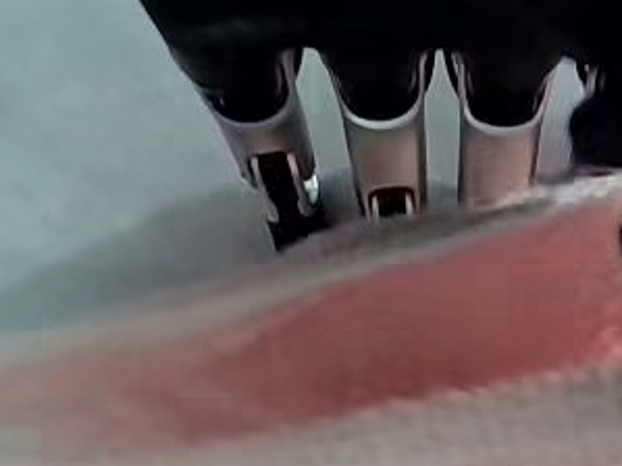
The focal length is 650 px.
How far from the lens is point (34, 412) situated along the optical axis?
17.2 centimetres

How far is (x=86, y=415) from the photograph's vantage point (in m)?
0.167

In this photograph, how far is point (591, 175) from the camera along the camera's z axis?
0.422 feet

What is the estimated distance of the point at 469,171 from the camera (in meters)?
0.129

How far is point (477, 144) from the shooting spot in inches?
4.92

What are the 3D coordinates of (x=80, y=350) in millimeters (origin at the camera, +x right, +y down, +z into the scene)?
(-54, 29, 173)

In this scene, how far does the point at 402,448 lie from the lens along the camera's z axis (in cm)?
13.0

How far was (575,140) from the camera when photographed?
0.241 feet

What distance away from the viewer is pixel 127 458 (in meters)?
0.162

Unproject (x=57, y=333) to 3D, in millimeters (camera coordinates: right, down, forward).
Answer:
(-61, 26, 179)

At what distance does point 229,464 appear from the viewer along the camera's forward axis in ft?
0.497
